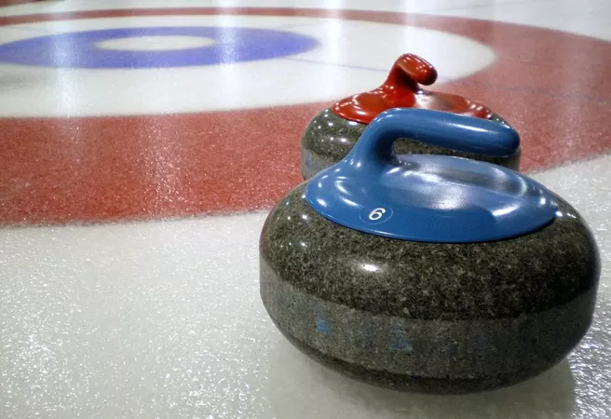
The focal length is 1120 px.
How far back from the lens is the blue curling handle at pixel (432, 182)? Looks like 100 cm.
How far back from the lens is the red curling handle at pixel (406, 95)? Looks like 135 cm.
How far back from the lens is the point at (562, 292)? Looks like 95 cm.
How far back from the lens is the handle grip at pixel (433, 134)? Looks like 99 cm.
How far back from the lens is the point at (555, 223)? Looks like 99 cm.
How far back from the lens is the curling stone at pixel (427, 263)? Looks like 94 cm.
